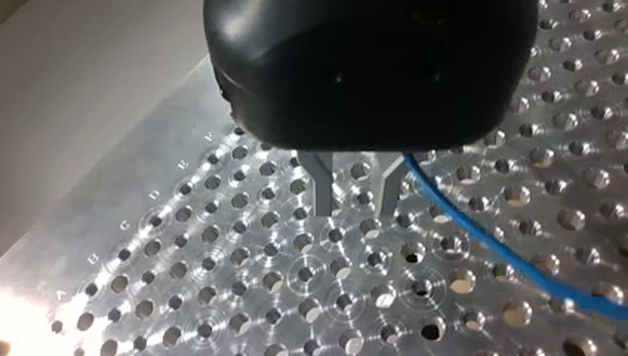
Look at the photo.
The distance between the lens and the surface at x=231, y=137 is 230 mm.
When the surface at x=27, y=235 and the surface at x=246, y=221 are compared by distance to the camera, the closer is the surface at x=246, y=221.
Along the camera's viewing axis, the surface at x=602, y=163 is 169 mm out.
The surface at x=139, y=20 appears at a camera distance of 316 mm.
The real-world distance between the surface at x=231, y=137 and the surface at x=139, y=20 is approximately 150 mm.
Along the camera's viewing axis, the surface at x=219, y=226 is 202 mm out.
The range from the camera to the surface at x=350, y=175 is 198 mm.
